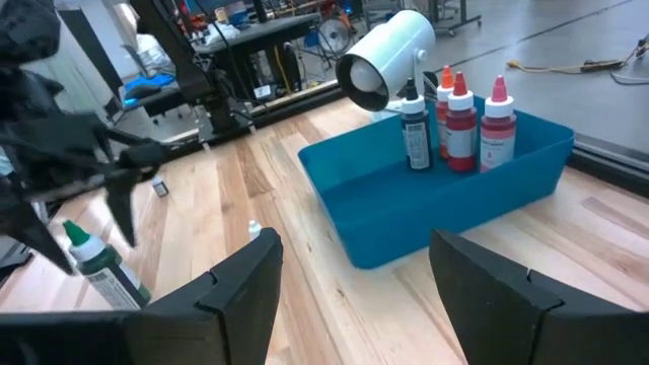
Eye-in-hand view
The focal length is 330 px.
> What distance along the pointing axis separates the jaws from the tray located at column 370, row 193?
0.303 metres
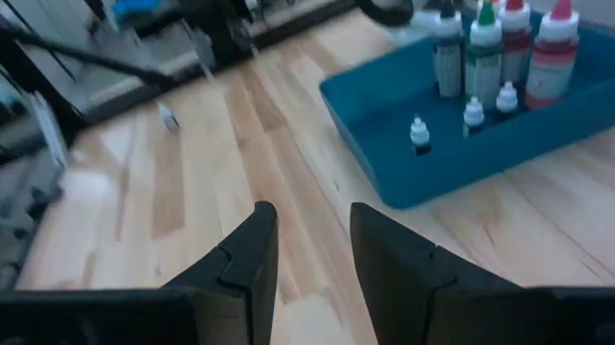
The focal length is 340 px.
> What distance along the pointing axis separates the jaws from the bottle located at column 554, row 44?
0.229 metres
